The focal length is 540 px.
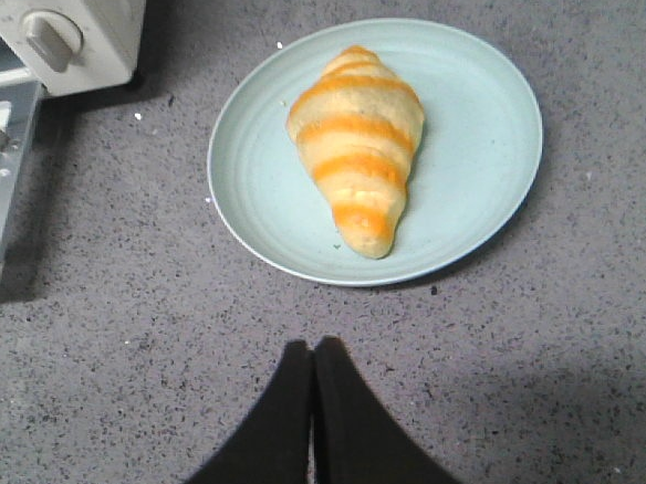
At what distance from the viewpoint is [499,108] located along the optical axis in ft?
1.109

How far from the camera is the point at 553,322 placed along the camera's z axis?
27.9 cm

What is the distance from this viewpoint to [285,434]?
78 mm

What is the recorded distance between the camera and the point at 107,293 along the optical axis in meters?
0.339

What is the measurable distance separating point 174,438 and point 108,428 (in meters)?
0.039

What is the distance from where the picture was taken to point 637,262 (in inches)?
11.24

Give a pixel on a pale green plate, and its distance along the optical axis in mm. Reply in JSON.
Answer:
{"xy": [483, 123], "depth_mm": 341}

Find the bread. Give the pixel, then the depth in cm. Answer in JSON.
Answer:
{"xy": [357, 143], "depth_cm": 30.7}

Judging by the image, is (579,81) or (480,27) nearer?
(579,81)

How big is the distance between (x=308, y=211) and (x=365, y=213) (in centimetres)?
5.0

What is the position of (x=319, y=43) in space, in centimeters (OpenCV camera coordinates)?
(-0.3, -14.0, 38.0)

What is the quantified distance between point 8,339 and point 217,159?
16.9cm

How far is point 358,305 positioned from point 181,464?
0.403 ft

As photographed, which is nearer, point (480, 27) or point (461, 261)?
point (461, 261)

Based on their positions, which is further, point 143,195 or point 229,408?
point 143,195

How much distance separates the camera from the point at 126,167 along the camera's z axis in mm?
389

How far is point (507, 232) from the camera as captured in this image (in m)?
0.308

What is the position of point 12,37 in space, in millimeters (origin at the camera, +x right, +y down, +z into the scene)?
(-200, -132, 349)

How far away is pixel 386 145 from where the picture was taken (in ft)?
1.011
